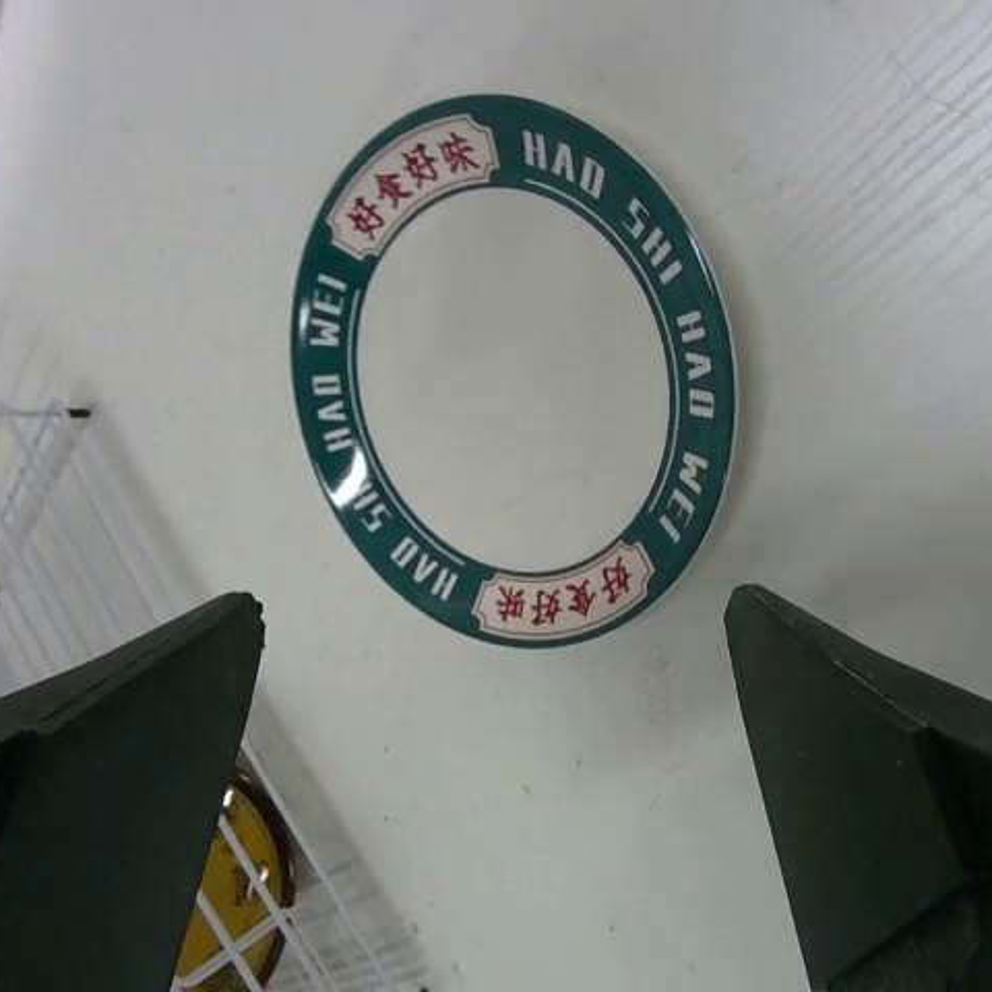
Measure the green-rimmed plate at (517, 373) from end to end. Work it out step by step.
Actual span ~ 18.0 cm
Edge pixels: (514, 96), (514, 643)
Span in pixels = 643 - 96 = 547 px
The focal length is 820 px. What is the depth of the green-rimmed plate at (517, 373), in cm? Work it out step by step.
Depth = focal length * actual span / span in pixels = 820 * 18.0 / 547 = 27.0 cm
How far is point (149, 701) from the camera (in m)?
0.10
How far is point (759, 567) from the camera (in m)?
0.25
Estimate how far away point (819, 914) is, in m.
0.11
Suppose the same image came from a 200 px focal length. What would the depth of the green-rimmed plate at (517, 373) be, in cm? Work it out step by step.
Depth = focal length * actual span / span in pixels = 200 * 18.0 / 547 = 6.6 cm
